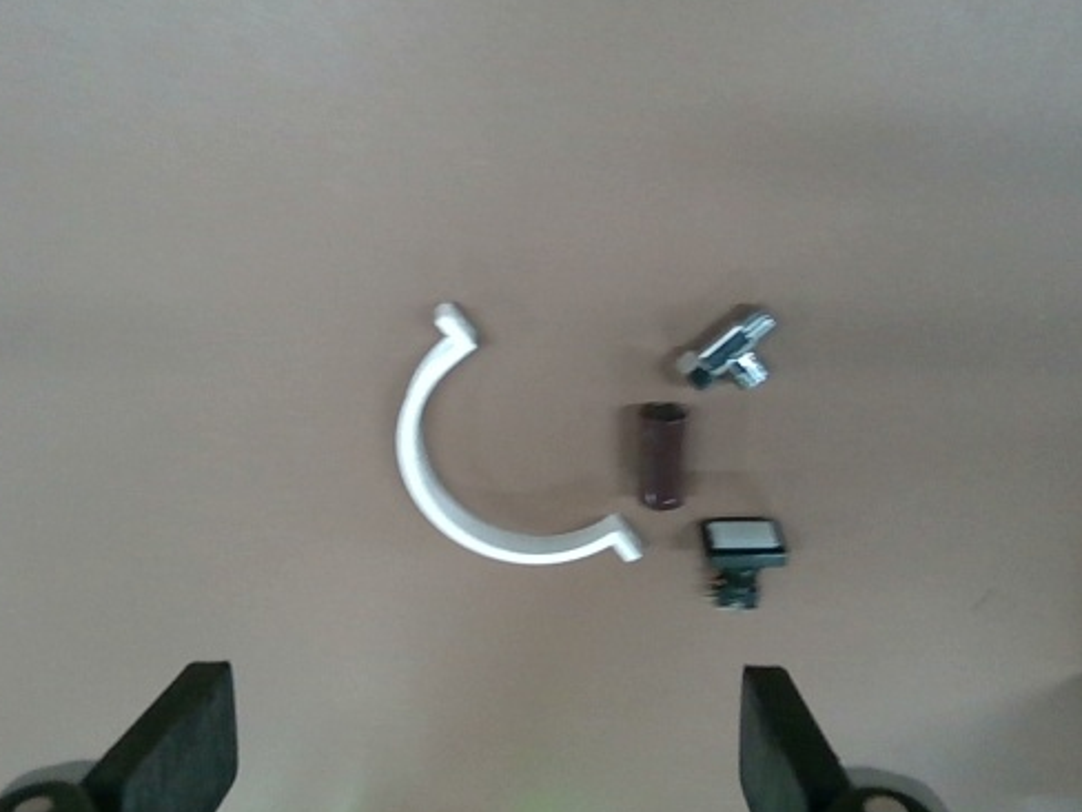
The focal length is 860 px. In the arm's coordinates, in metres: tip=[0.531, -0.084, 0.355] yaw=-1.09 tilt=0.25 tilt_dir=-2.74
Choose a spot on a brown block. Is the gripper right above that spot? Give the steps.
Brown block: pixel (659, 453)
Spot straight below the gripper: (532, 292)
Offset right in the picture ≈ 0.074 m
Offset up in the picture ≈ -0.095 m
Picture right, in the arm's axes = (cos(yaw), sin(yaw)) = (cos(-1.09), sin(-1.09)) = (0.462, -0.887)
Picture up, in the arm's axes = (-sin(yaw), cos(yaw)) = (0.887, 0.462)
Move = offset right · picture right + offset up · picture up = 0.074 · (0.462, -0.887) + (-0.095) · (0.887, 0.462) = (-0.050, -0.110) m
Target = tip + move = (0.531, -0.084) + (-0.050, -0.110) = (0.481, -0.194) m
Distance to move = √((-0.050)² + (-0.110)²) = 0.121 m
Lined up (within 0.02 m)? 0.121 ≥ 0.02, so no
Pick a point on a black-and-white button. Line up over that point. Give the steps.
Black-and-white button: pixel (741, 553)
Spot straight below the gripper: (532, 292)
Offset right in the picture ≈ 0.126 m
Offset up in the picture ≈ -0.161 m
Picture right, in the arm's axes = (cos(yaw), sin(yaw)) = (cos(-1.09), sin(-1.09)) = (0.462, -0.887)
Picture up, in the arm's axes = (-sin(yaw), cos(yaw)) = (0.887, 0.462)
Move = offset right · picture right + offset up · picture up = 0.126 · (0.462, -0.887) + (-0.161) · (0.887, 0.462) = (-0.085, -0.186) m
Target = tip + move = (0.531, -0.084) + (-0.085, -0.186) = (0.446, -0.270) m
Distance to move = √((-0.085)² + (-0.186)²) = 0.205 m
Lined up already (within 0.02 m)? 0.205 ≥ 0.02, so no
